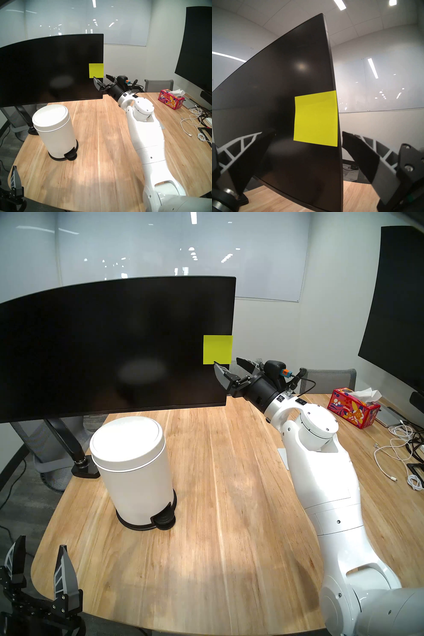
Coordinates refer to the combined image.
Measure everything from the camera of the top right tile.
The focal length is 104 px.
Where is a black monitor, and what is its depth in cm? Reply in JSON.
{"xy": [268, 103], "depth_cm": 22.5}
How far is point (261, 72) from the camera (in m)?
0.242
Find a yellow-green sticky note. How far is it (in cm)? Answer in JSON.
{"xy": [316, 118], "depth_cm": 15.7}
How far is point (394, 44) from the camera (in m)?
1.836
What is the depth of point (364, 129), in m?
2.170
